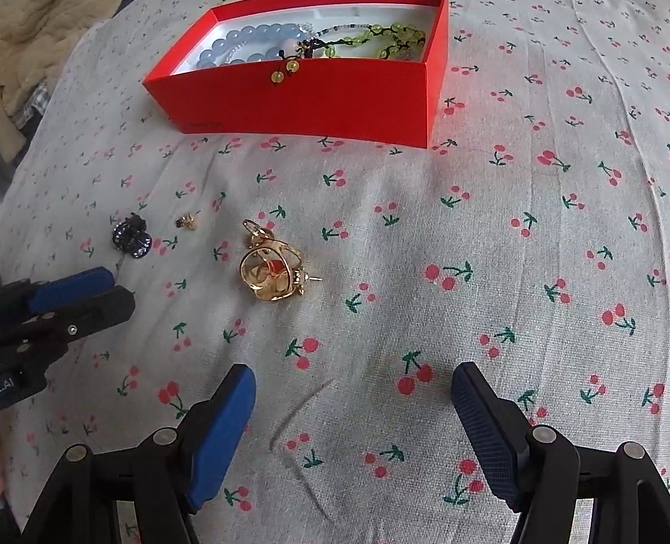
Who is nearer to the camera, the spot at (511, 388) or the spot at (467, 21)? the spot at (511, 388)
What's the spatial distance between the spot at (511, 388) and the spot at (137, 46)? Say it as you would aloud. fifty-five centimetres
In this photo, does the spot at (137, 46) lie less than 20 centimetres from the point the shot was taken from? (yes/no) no
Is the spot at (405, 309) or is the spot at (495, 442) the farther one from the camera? the spot at (405, 309)
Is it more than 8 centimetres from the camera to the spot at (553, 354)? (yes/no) yes
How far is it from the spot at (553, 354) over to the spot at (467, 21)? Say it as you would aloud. twenty-four centimetres
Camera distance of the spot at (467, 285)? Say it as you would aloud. thirteen centimetres
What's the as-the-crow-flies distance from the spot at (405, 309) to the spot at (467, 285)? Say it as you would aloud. three centimetres
